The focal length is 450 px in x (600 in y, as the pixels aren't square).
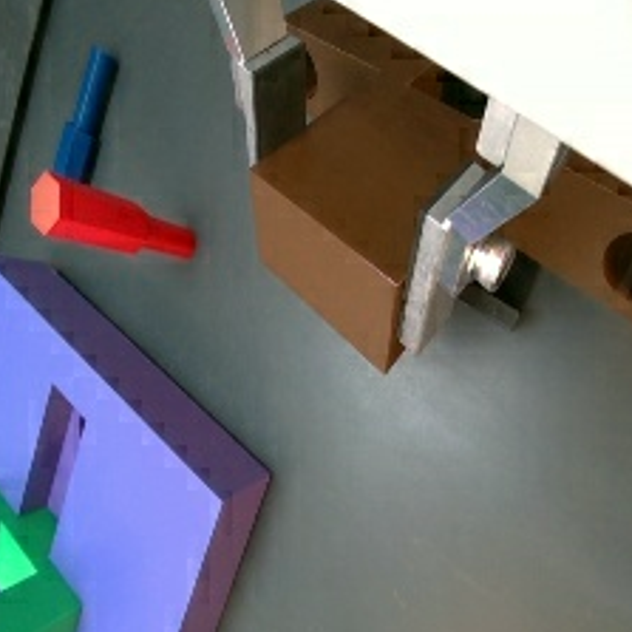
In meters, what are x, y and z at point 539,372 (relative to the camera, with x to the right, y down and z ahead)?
(0.108, 0.021, 0.213)

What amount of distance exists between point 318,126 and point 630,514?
18.8 cm

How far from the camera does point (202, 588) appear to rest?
9.27 inches

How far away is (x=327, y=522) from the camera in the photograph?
255 mm

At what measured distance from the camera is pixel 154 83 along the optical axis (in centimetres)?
31.4

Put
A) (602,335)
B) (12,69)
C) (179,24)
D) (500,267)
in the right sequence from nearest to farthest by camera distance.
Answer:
(500,267) < (602,335) < (179,24) < (12,69)

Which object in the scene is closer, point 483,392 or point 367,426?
point 483,392

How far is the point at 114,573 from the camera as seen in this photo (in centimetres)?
24.8

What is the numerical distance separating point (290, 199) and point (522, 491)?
15.8 cm

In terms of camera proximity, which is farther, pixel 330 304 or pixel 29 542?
pixel 29 542

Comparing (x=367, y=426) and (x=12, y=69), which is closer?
(x=367, y=426)

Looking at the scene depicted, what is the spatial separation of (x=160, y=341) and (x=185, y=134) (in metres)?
0.108

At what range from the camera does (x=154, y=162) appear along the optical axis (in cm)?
31.3

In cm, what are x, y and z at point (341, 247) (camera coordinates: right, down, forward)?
(0.8, -1.6, 14.0)

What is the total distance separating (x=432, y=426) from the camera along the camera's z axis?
23.3 cm

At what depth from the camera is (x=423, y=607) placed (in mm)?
231

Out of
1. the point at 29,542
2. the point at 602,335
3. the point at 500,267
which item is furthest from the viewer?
the point at 29,542

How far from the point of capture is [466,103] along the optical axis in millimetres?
204

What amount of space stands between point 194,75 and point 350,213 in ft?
0.670

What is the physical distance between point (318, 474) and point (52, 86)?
0.315 m

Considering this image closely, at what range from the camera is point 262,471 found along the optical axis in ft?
0.855

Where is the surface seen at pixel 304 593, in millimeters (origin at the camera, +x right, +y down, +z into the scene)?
(-7, 124, 259)
